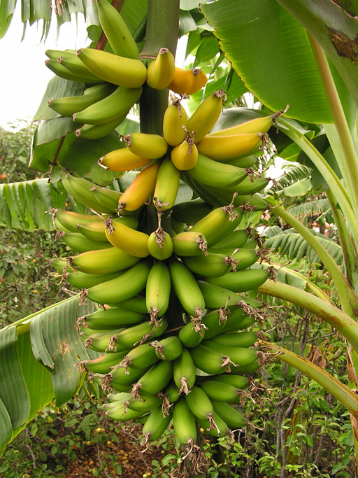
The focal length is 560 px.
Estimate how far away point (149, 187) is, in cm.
102.8
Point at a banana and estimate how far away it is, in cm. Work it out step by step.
Pixel: (103, 261)
Opposite edges: (70, 262), (139, 259)
Size in the image = √((139 − 70)² + (262 − 259)²) = 69 px
Physical size ≈ 12.8 cm
Depth = focal length × physical size / size in the image = 560 × 12.8 / 69 = 103.9 cm
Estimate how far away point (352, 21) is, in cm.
77.0
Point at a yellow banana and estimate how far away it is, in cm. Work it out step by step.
Pixel: (114, 67)
Opposite edges: (77, 54), (145, 79)
Size in the image = √((145 − 77)² + (79 − 54)²) = 72 px
Physical size ≈ 12.7 cm
Depth = focal length × physical size / size in the image = 560 × 12.7 / 72 = 98.8 cm
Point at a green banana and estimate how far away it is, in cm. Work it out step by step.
Pixel: (109, 106)
Opposite edges: (77, 122), (141, 91)
Size in the image = √((141 − 77)² + (122 − 91)²) = 71 px
Physical size ≈ 13.0 cm
Depth = focal length × physical size / size in the image = 560 × 13.0 / 71 = 102.5 cm
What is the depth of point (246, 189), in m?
1.05
